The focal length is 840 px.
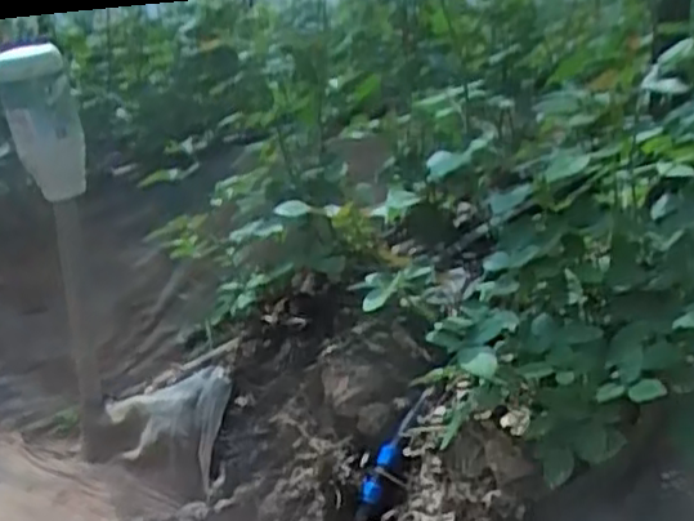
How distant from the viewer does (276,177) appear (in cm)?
111.6

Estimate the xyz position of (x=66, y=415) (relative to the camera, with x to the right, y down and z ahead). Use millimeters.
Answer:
(-448, 248, 1343)

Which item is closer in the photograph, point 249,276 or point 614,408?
point 614,408

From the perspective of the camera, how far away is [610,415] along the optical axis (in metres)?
0.609

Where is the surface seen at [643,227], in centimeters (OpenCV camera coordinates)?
(24.4, -2.7, 69.6)

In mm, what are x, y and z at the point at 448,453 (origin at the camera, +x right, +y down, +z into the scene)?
(87, 165, 725)

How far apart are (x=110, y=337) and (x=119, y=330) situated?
2.4 cm

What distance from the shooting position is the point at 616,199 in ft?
2.333

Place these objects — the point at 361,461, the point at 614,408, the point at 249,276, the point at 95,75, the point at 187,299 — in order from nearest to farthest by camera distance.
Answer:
1. the point at 614,408
2. the point at 361,461
3. the point at 249,276
4. the point at 187,299
5. the point at 95,75

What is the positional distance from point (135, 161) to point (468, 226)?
861mm

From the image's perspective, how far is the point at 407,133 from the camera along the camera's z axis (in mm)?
1038

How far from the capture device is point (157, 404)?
94.9cm

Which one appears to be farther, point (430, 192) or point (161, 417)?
point (430, 192)

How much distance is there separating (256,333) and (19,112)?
34.2cm

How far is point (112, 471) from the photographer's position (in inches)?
38.80

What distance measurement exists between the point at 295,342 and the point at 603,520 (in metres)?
0.388

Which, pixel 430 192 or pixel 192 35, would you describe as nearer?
pixel 430 192

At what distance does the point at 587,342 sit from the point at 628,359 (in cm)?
3.1

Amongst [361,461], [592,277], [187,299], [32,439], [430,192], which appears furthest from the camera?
[187,299]

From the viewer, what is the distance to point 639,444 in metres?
0.715

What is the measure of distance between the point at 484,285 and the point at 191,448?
15.98 inches

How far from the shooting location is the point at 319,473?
77.5 centimetres

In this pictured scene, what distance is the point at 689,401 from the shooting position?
2.337 ft
